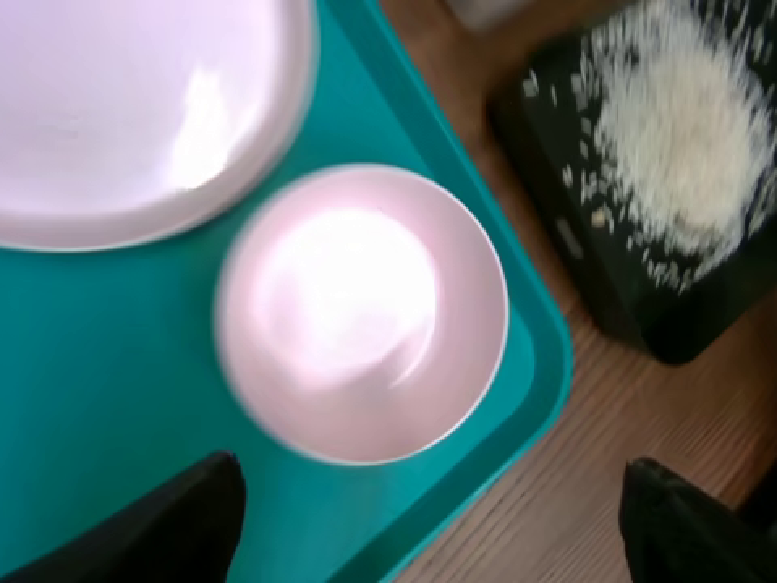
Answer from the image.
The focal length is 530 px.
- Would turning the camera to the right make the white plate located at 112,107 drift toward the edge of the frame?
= yes
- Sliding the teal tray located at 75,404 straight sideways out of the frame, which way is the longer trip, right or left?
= right
